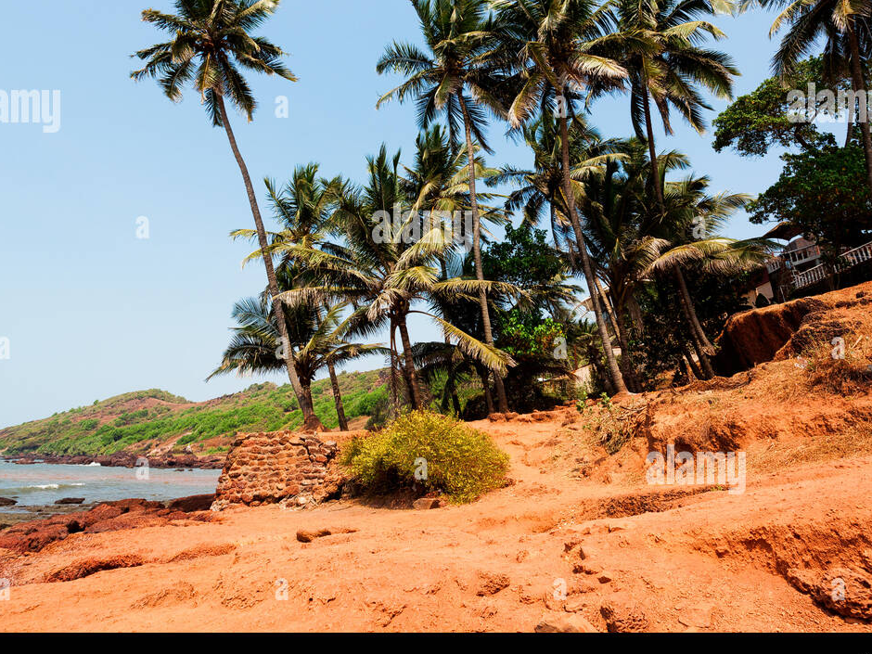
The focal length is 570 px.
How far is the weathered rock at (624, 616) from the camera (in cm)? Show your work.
Opposite edges: (601, 615), (646, 615)
Actual span: about 35.2 cm
Span in pixels = 646 - 601 = 45 px
Depth = focal length * actual span / span in pixels = 570 * 35.2 / 45 = 445.9 cm
